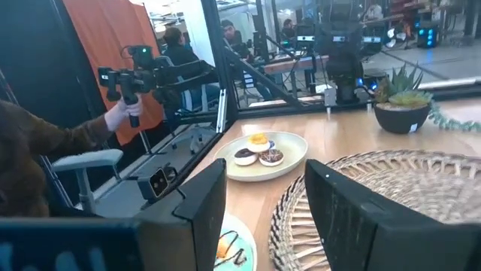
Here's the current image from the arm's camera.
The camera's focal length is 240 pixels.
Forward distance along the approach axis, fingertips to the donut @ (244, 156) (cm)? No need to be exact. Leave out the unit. 36
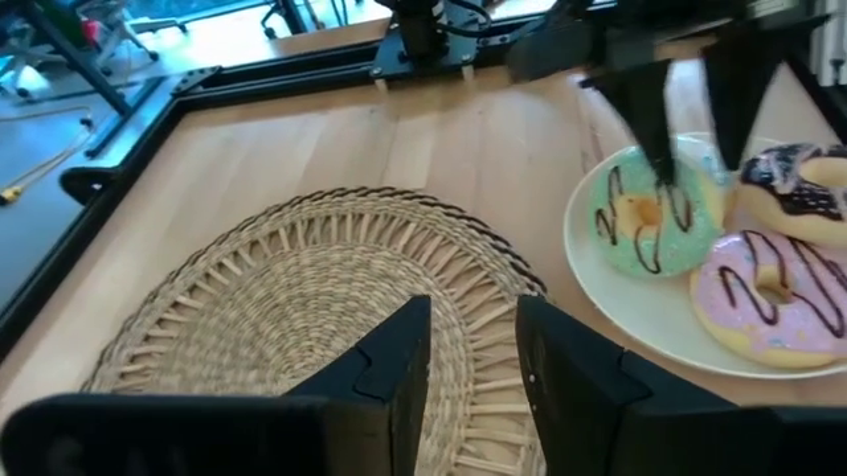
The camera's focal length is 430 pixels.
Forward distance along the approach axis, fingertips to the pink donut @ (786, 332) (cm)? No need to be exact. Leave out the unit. 12
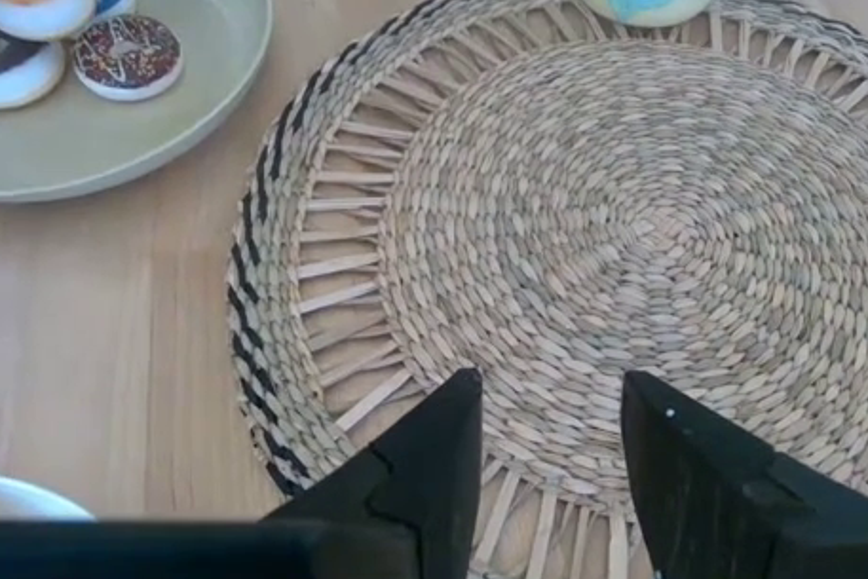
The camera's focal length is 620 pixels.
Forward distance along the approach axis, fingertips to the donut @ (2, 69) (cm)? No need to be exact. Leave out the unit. 20
